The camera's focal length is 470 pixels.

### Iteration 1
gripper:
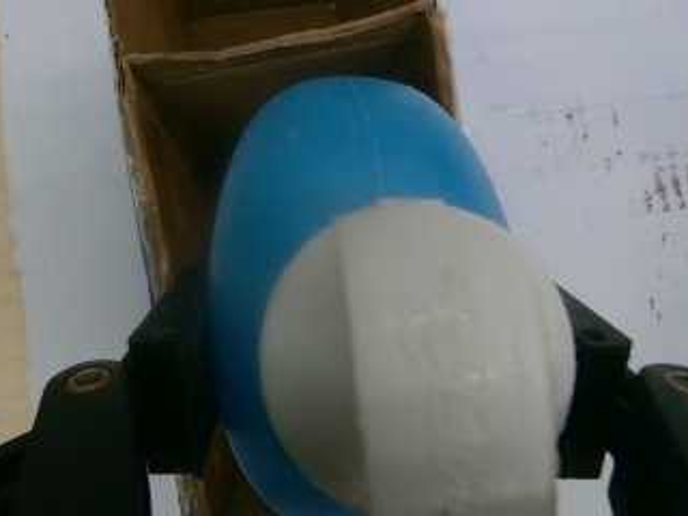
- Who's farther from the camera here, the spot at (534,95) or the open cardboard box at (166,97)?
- The spot at (534,95).
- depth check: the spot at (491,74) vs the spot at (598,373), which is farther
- The spot at (491,74).
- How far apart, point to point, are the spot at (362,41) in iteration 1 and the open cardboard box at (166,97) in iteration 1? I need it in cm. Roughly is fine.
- 7 centimetres.

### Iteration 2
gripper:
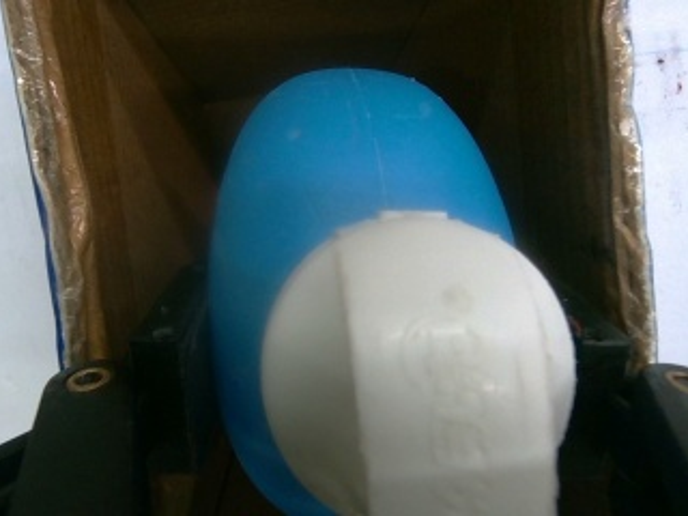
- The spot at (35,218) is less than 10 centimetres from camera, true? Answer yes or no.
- No.

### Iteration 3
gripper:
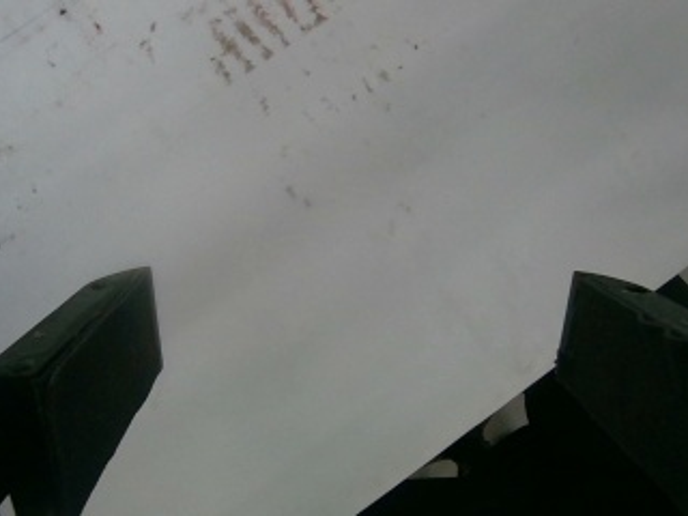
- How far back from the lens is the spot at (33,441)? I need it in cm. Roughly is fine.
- 6 centimetres.
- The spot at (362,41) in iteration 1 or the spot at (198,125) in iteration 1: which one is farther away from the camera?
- The spot at (198,125) in iteration 1.
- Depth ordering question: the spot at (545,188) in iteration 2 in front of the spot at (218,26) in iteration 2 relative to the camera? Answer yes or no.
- Yes.
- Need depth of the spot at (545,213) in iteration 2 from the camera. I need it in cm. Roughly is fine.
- 9 centimetres.
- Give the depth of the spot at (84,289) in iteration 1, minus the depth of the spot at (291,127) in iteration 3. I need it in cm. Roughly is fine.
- 6 centimetres.
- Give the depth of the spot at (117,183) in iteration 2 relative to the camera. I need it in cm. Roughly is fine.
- 9 centimetres.
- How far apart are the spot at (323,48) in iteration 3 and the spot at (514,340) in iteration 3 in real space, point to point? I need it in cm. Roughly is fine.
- 19 centimetres.
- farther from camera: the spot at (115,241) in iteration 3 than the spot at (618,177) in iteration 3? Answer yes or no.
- No.
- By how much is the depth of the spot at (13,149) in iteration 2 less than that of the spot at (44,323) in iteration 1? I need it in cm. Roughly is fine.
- 6 centimetres.
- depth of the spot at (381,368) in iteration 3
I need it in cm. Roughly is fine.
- 25 centimetres.
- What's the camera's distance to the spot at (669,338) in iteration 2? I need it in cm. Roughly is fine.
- 26 centimetres.
